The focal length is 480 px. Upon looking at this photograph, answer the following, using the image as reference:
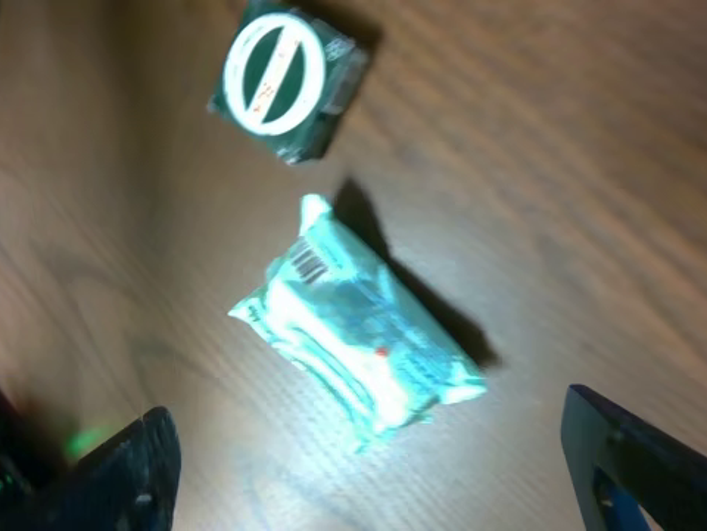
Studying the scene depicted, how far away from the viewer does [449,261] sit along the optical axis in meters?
0.235

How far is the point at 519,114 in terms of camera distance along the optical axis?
21.2cm

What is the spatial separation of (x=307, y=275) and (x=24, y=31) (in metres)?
0.298

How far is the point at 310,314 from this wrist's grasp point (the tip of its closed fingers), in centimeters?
13.2

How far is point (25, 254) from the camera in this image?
381mm

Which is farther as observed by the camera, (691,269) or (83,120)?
(83,120)

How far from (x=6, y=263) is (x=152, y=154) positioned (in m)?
0.193

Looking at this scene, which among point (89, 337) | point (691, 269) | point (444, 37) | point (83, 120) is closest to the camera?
point (691, 269)

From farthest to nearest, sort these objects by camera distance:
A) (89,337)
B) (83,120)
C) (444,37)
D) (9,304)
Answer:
(9,304) > (89,337) > (83,120) > (444,37)

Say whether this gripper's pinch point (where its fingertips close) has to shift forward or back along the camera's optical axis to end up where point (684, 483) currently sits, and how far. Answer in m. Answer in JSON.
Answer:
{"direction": "back", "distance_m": 0.035}

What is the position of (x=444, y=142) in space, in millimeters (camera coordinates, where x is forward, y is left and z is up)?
(227, -43, 59)

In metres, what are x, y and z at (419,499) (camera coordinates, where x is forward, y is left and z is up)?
(0.262, -0.036, -0.128)

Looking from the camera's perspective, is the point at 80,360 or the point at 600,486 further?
the point at 80,360

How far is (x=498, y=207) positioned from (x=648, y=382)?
0.100 meters

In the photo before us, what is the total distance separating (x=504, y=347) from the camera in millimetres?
230

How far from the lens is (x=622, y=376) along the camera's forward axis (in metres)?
0.209

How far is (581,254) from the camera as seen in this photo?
0.687 feet

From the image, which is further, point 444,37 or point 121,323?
point 121,323

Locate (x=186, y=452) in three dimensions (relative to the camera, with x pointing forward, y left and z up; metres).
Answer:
(0.336, 0.117, -0.131)

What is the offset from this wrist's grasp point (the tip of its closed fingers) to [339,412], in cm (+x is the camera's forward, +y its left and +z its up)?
(18.1, 0.8, -5.0)

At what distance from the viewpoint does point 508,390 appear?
23.2 cm

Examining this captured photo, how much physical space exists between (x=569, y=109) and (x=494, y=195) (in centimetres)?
4.7

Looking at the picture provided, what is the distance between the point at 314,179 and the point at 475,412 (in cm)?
14.7

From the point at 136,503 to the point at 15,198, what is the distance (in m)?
0.386

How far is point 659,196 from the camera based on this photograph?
19.4 cm

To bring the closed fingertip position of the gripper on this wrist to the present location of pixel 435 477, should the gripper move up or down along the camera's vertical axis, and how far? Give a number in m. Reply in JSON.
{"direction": "down", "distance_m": 0.079}

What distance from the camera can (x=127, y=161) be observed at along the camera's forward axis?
318mm
